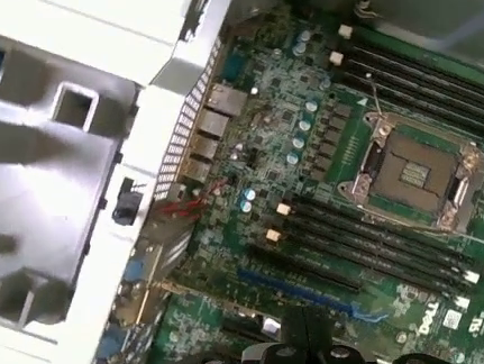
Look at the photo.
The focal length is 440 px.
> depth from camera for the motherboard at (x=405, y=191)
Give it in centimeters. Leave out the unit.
32.5
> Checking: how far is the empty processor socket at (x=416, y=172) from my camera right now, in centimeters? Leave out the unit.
32.4
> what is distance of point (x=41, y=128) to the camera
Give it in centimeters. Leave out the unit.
35.8
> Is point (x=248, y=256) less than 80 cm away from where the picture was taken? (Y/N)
Y.
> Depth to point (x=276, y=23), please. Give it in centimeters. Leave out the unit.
33.1
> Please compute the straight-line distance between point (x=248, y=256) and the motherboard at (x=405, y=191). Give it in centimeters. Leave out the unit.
12.7
